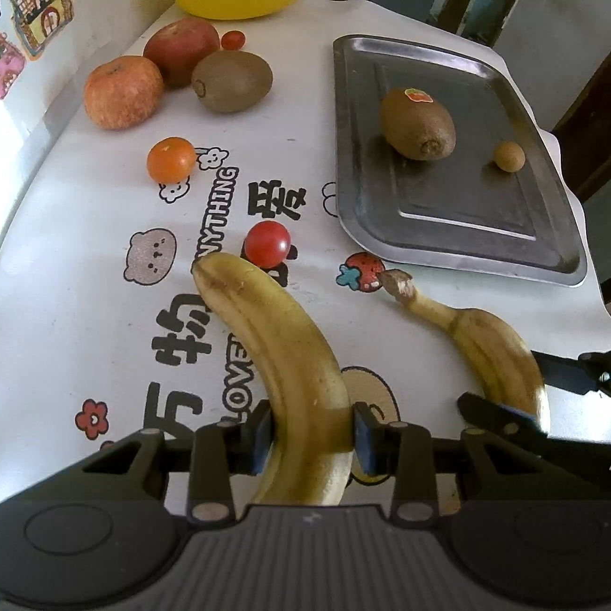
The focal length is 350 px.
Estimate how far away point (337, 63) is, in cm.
25.8
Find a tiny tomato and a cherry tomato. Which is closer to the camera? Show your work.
Tiny tomato: pixel (232, 40), depth: about 25.3 cm
Cherry tomato: pixel (266, 243), depth: about 17.8 cm
Compare the depths: 17.8 < 25.3
Closer: cherry tomato
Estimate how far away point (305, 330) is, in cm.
14.6
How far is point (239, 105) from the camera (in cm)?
21.9
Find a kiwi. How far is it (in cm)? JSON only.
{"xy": [232, 79], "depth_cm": 20.0}
